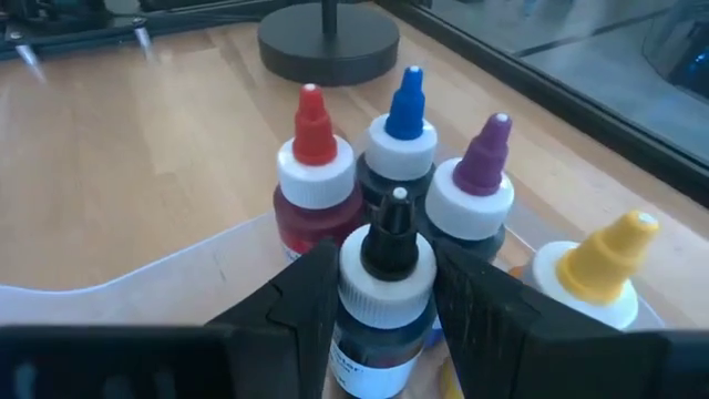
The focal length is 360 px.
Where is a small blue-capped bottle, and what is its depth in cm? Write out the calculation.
Pixel: (394, 162)
Edges: (366, 139), (436, 148)
Span in pixels = √((436 − 366)² + (148 − 139)²) = 71 px
Physical span ≈ 2.7 cm
Distance from the camera = focal length × physical span ÷ span in pixels = 360 × 2.7 ÷ 71 = 13.7 cm
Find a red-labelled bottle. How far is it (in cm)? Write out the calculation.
Pixel: (316, 194)
Edges: (278, 176), (353, 162)
Span in pixels = √((353 − 278)² + (176 − 162)²) = 76 px
Physical span ≈ 2.7 cm
Distance from the camera = focal length × physical span ÷ span in pixels = 360 × 2.7 ÷ 76 = 12.8 cm
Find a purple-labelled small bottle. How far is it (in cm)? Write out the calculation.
Pixel: (463, 212)
Edges: (438, 168), (513, 192)
Span in pixels = √((513 − 438)² + (192 − 168)²) = 79 px
Physical span ≈ 2.6 cm
Distance from the camera = focal length × physical span ÷ span in pixels = 360 × 2.6 ÷ 79 = 11.8 cm
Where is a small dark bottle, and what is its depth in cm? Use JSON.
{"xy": [388, 259], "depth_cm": 9.3}
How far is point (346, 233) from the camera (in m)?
0.14
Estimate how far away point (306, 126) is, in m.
0.12
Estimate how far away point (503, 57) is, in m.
0.37
